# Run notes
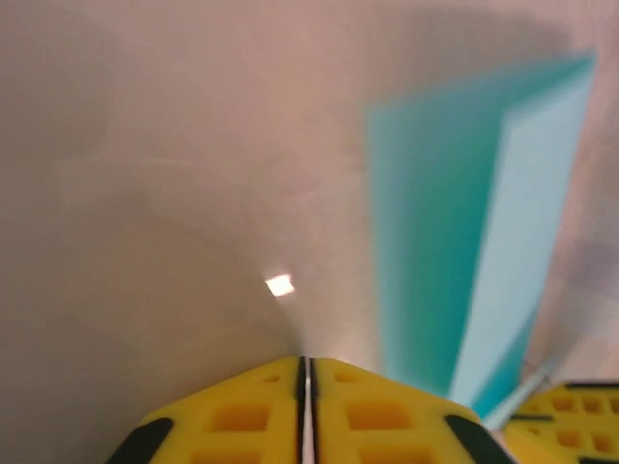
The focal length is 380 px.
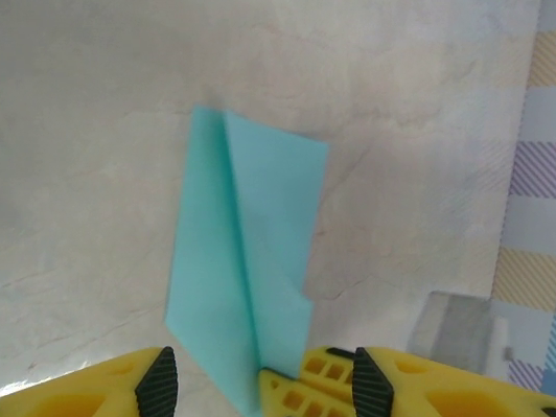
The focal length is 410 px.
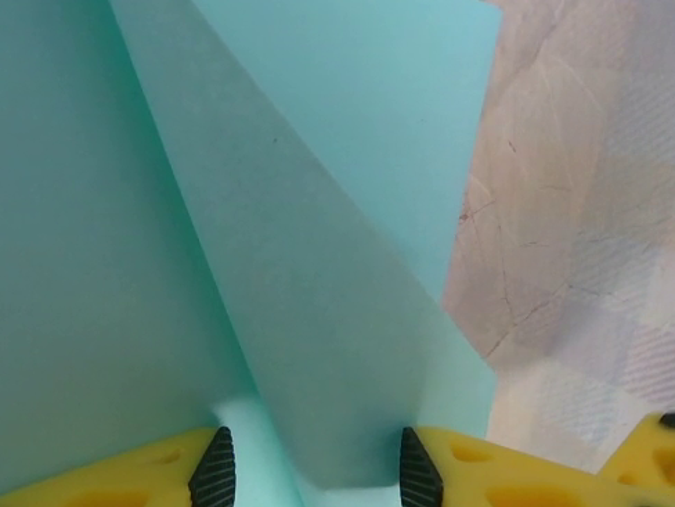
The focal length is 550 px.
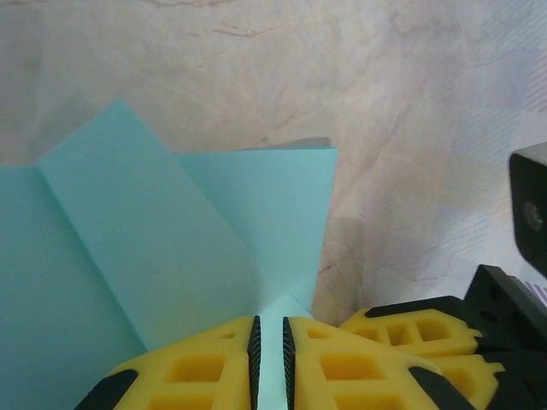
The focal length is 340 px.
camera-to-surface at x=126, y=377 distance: 6.0 cm
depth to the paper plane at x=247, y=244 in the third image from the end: 21.0 cm
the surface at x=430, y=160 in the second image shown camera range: 37.9 cm
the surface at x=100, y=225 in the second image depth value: 15.0 cm
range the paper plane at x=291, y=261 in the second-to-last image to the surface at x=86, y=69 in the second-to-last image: 3.6 cm
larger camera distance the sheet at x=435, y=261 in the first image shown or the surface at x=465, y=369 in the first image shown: The surface at x=465, y=369 in the first image shown
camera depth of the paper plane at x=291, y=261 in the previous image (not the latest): 7.8 cm
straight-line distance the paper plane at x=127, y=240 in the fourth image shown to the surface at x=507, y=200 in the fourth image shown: 32.6 cm
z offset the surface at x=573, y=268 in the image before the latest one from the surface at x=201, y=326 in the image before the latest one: 11.3 cm
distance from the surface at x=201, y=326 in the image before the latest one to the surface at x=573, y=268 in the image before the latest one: 15.3 cm
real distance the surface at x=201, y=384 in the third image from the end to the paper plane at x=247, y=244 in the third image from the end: 7.3 cm
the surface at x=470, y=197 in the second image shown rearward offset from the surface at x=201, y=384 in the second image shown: 28.8 cm
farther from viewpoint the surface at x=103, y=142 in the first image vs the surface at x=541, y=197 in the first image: The surface at x=541, y=197 in the first image
